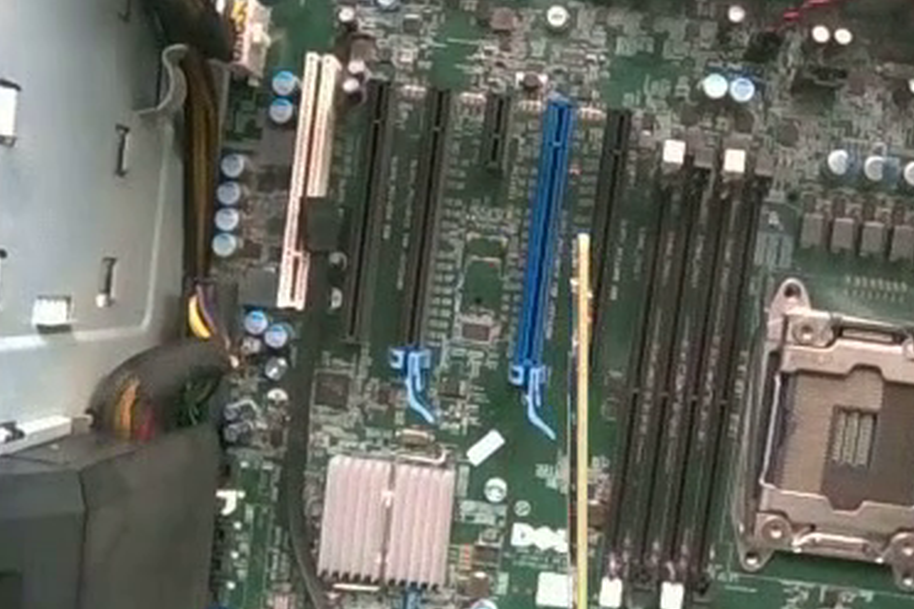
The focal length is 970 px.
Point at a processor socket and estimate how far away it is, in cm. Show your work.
Location: (853, 413)
Opposite edges: (838, 557), (868, 321)
Size in pixels = √((868 - 838)² + (557 - 321)²) = 238 px
Actual size ≈ 8.3 cm
Distance from the camera = focal length · actual size / size in pixels = 970 · 8.3 / 238 = 33.8 cm
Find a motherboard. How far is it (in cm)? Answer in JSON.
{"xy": [848, 470], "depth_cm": 33.7}
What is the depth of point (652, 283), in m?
0.336
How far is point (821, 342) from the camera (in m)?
0.335
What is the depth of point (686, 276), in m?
0.336
